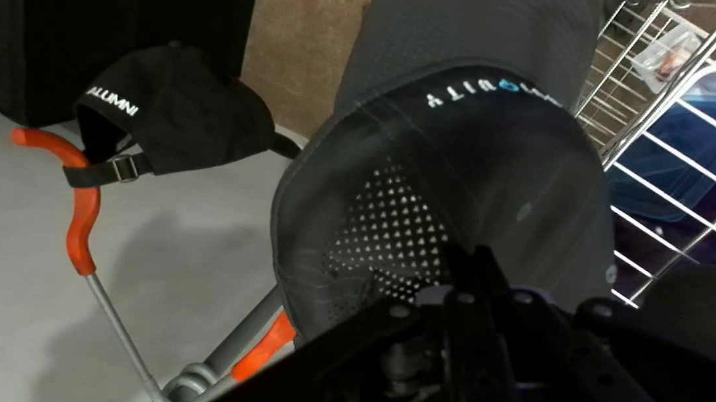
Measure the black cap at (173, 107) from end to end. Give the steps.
True span ~ 15.9 cm
Edges: (79, 124), (256, 94)
Apparent span = sqrt((256 - 79)**2 + (124 - 94)**2) = 180 px
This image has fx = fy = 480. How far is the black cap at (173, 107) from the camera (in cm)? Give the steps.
Depth = focal length * true span / apparent span = 480 * 15.9 / 180 = 42.4 cm
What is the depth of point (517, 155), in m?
0.176
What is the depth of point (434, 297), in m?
0.154
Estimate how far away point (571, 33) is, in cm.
22.2
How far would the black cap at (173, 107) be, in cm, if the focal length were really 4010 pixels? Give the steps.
Depth = focal length * true span / apparent span = 4010 * 15.9 / 180 = 354.2 cm
